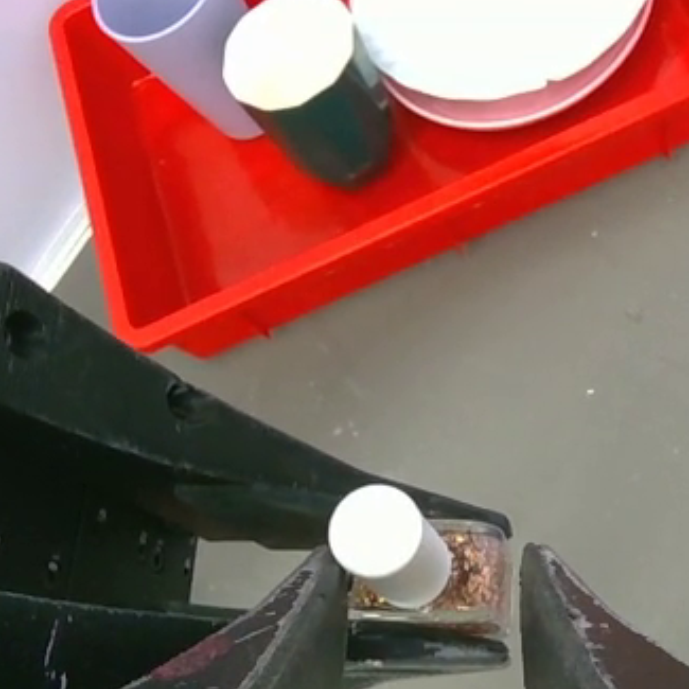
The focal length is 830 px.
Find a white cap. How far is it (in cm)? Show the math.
Location: (382, 537)
Edge pixels: (361, 577), (422, 516)
Size in pixels = √((422 − 361)² + (577 − 516)²) = 86 px
Real size ≈ 1.4 cm
Distance from the camera = focal length × real size / size in pixels = 830 × 1.4 / 86 = 13.5 cm
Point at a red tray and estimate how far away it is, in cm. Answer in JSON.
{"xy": [223, 244], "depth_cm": 60.9}
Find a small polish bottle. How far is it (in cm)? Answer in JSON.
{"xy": [425, 573], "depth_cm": 14.8}
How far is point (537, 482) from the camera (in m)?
0.510
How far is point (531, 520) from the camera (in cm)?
50.6
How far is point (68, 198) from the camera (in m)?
0.695
